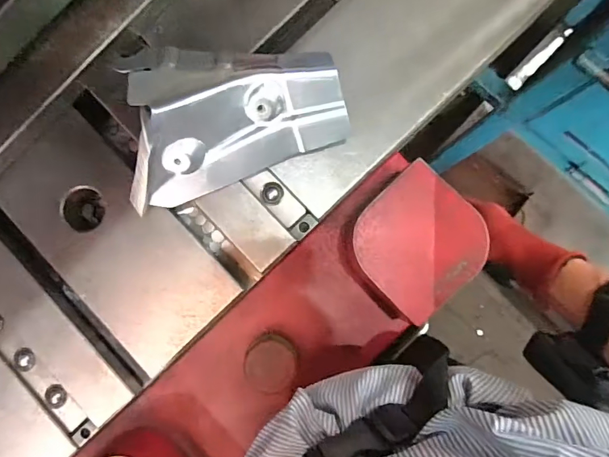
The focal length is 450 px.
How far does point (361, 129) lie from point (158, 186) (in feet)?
0.69

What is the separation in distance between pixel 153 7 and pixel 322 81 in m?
0.21

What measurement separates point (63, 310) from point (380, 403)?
0.33m

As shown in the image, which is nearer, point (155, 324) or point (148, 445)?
point (155, 324)

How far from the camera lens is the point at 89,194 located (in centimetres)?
44.3

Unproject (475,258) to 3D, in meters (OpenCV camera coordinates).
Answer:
(0.163, 0.029, 0.443)

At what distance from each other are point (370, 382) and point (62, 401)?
311 mm

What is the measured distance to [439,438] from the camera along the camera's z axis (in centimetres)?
29.3

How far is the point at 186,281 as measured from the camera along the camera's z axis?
0.44 meters

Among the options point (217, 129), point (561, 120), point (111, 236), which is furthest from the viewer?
point (561, 120)

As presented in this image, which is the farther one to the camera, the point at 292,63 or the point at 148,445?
the point at 148,445

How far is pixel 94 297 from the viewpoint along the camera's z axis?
43.4 centimetres

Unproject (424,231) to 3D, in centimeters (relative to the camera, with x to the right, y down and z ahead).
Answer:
(11.6, 0.3, 44.7)

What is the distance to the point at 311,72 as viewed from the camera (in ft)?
1.32

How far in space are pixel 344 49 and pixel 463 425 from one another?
358 millimetres

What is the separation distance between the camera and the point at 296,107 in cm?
41.4

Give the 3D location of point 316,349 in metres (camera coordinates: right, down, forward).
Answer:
(0.012, 0.138, 0.512)

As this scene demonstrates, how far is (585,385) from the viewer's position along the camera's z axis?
0.36m

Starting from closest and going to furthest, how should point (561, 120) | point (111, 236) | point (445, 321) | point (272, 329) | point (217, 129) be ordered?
1. point (217, 129)
2. point (111, 236)
3. point (272, 329)
4. point (561, 120)
5. point (445, 321)

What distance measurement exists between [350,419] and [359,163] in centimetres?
24.5

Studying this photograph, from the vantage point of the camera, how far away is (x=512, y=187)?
4.293 ft

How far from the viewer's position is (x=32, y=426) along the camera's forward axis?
1.418 feet
